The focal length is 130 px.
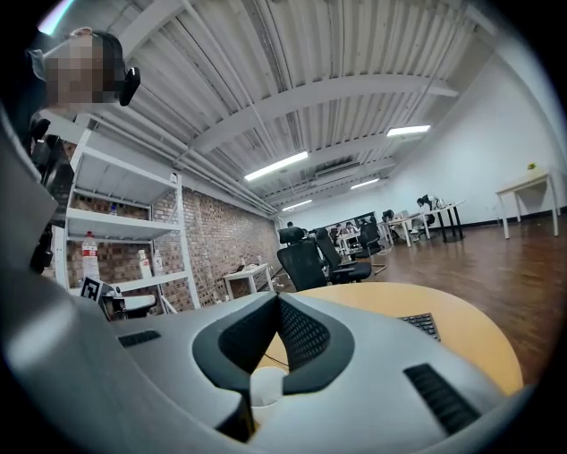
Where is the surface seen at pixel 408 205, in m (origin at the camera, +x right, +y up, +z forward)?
(3.929, 0.669, 3.343)

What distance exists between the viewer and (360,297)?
18.86 inches

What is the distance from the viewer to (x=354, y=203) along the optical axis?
170.48 inches

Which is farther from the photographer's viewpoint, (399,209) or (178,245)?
(399,209)

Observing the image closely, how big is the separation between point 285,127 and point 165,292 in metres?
2.960

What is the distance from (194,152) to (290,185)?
9.811 ft

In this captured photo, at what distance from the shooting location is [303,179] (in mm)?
4022

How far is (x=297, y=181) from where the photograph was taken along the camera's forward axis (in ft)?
13.162

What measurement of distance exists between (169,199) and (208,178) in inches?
34.38

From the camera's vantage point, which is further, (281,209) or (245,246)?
(281,209)

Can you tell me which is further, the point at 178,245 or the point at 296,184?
the point at 296,184

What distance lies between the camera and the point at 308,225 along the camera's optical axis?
15.233ft

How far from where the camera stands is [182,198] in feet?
5.883

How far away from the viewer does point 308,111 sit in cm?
177.0

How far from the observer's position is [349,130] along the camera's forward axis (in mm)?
2288

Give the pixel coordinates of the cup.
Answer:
[266, 387]

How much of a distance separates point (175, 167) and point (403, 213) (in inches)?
212.75

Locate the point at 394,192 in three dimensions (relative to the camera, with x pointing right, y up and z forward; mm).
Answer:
(3912, 1219, 3887)
